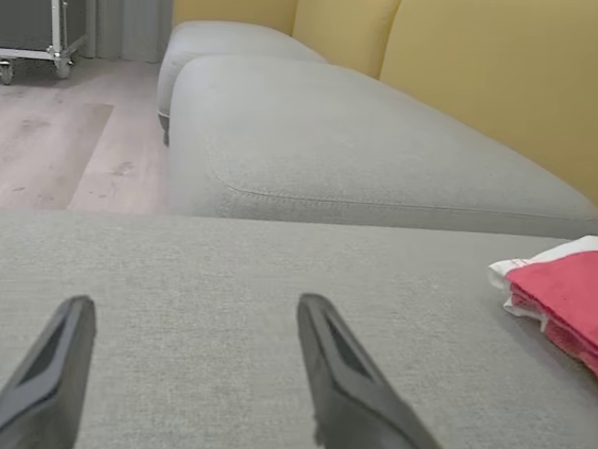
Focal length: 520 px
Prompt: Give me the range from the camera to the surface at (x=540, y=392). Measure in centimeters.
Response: 27.8cm

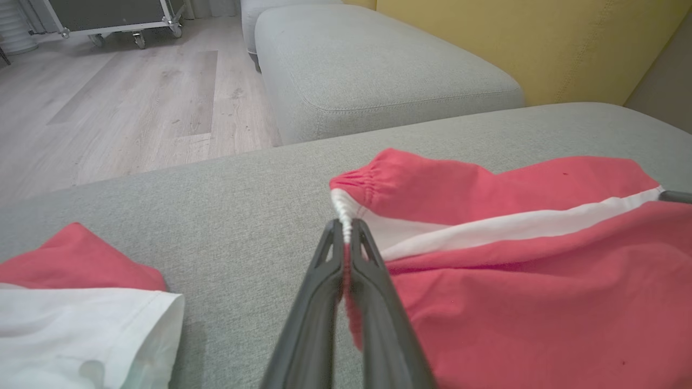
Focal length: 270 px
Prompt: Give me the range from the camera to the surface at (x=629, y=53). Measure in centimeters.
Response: 56.1cm

